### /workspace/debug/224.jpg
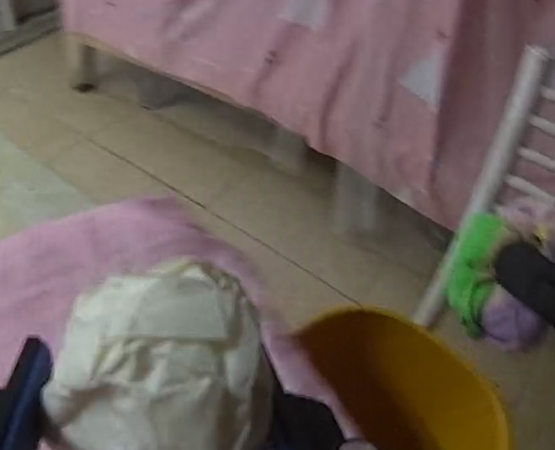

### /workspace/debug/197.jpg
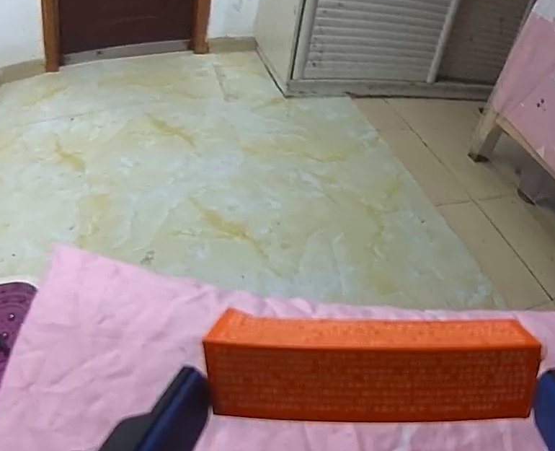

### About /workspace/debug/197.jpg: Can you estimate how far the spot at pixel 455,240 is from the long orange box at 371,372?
Straight line: 139.5 centimeters.

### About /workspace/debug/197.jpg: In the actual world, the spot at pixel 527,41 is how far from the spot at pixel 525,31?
I get 4.3 centimeters.

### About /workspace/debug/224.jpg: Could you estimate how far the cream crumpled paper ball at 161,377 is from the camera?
It's about 8.1 centimeters away.

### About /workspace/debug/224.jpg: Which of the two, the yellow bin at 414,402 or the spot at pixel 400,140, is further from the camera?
My answer is the spot at pixel 400,140.

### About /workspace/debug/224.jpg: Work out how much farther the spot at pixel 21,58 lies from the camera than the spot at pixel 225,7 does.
My estimate is 64.1 centimeters.

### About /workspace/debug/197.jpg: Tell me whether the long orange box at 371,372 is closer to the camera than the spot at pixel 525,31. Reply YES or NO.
YES

